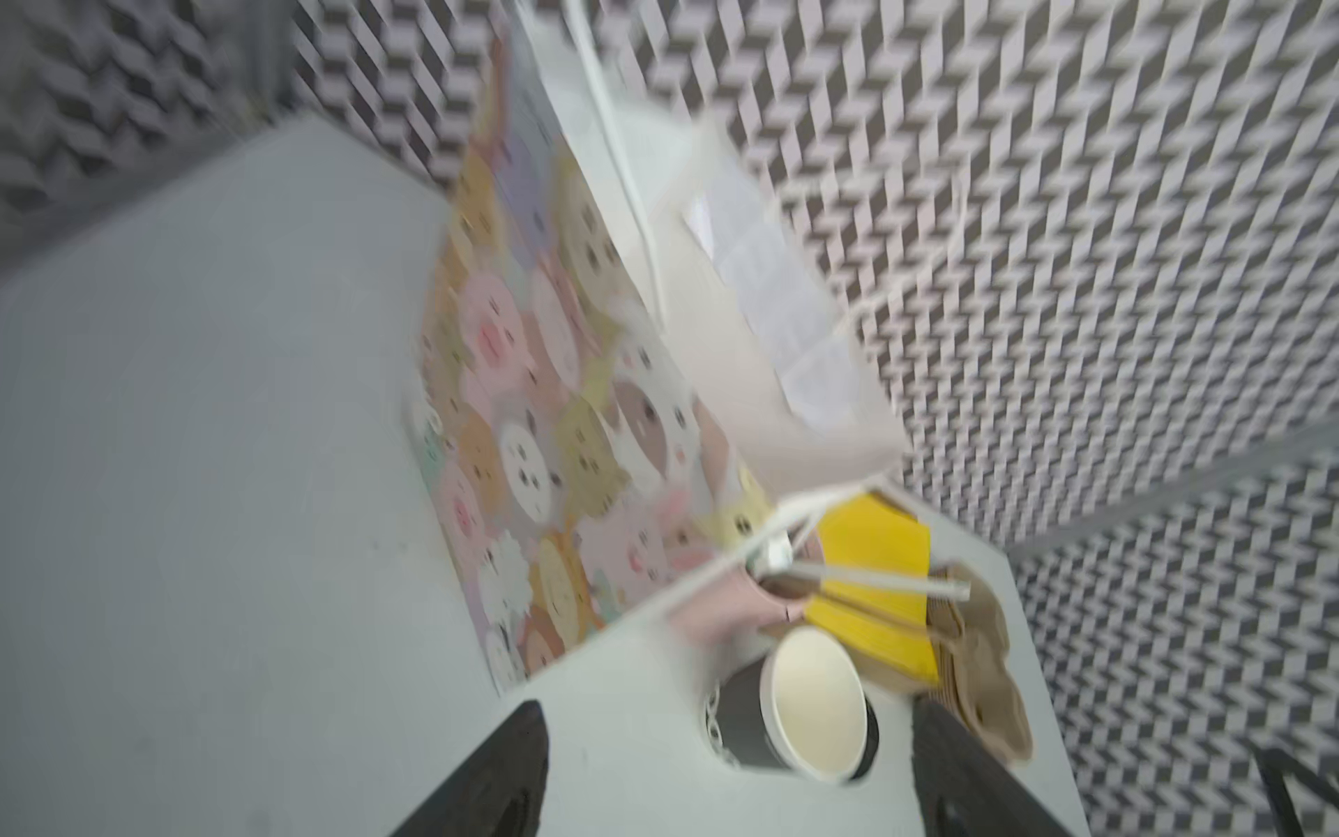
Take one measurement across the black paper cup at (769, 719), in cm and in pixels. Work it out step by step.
Actual span: about 12.9 cm
Opposite edges: (709, 739), (862, 691)
Apparent span = sqrt((862 - 709)^2 + (739 - 691)^2) = 160 px
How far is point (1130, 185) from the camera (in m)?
0.448
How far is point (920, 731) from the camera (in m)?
0.094
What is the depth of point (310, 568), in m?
0.283
